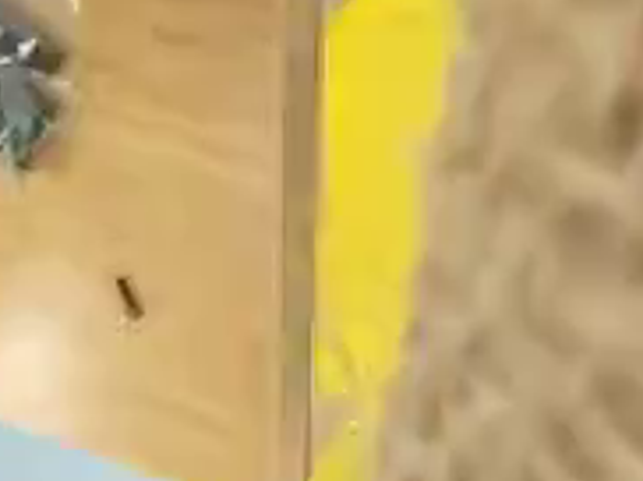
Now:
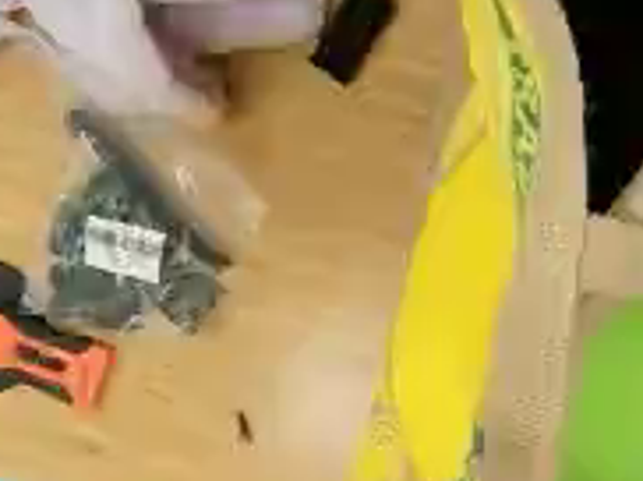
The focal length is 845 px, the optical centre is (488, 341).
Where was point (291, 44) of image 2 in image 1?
out of view
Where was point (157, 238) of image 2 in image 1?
out of view
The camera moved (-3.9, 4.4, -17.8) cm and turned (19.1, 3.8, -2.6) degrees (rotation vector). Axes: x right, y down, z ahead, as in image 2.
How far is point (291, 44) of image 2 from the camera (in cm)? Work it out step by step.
Match in image 1: out of view, so can't triangulate
Estimated depth ≈ 53.3 cm
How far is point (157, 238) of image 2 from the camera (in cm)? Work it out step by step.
Match in image 1: out of view, so can't triangulate
Estimated depth ≈ 52.1 cm
